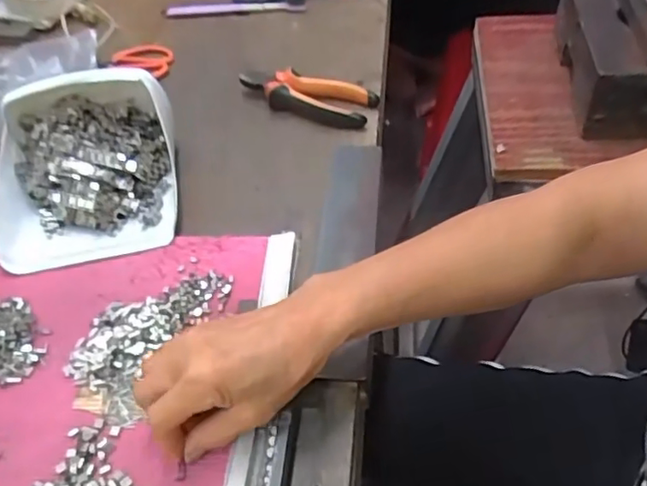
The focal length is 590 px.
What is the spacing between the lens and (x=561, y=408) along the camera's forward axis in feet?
1.803

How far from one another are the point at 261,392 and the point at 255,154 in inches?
11.95

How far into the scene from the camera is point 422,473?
1.806 feet

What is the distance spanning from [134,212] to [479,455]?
388 millimetres

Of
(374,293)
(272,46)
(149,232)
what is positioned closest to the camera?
(374,293)

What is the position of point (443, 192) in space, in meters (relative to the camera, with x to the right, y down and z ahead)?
(0.208, -0.087, 1.016)

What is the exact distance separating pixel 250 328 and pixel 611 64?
0.434 metres

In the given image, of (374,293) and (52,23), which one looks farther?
(52,23)

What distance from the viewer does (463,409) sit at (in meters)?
0.561

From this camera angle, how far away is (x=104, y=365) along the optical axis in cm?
43.6

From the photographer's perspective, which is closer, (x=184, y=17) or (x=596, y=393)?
(x=596, y=393)

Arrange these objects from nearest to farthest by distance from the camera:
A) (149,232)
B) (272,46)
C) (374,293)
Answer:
1. (374,293)
2. (149,232)
3. (272,46)

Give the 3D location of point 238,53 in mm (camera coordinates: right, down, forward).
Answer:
(-105, -234, 737)

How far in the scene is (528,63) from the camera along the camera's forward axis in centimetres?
70.8

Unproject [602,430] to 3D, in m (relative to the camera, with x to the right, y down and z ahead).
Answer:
(0.258, 0.174, 0.534)

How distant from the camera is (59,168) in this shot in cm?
53.3

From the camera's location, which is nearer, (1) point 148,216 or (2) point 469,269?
(2) point 469,269

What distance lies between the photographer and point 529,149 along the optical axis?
60.8 centimetres

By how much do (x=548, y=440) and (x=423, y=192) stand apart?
0.541 m

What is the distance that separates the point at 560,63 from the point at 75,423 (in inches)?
24.82

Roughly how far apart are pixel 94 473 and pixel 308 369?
156 millimetres

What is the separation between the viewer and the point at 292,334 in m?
0.354

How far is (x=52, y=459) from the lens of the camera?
39.9cm
